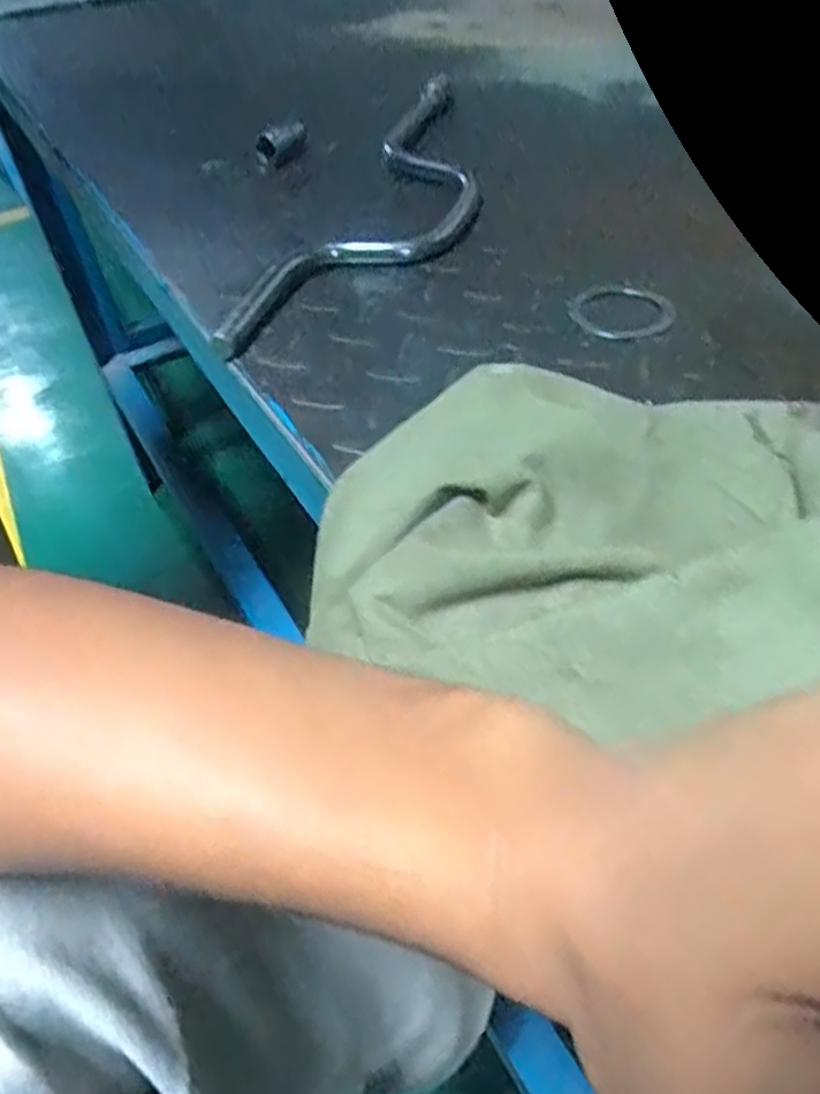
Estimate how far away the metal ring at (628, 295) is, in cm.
38.5
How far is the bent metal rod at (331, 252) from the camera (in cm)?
48.1
